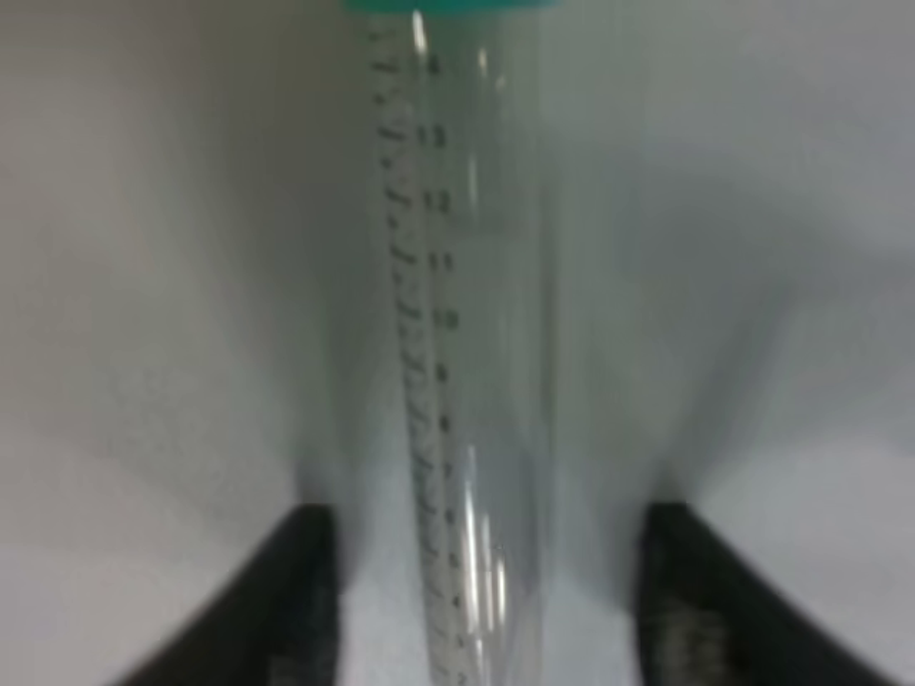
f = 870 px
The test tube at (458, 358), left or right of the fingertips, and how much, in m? 0.003 metres to the left
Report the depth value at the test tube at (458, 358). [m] approximately 0.111 metres
